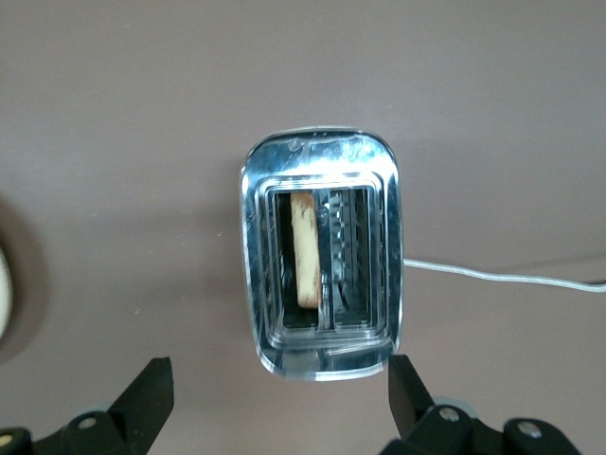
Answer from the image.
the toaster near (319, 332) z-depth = 36.6 centimetres
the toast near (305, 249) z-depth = 34.9 centimetres
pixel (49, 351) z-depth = 55.6 centimetres
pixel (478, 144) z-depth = 51.5 centimetres
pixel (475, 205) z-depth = 52.7 centimetres
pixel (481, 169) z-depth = 52.0 centimetres
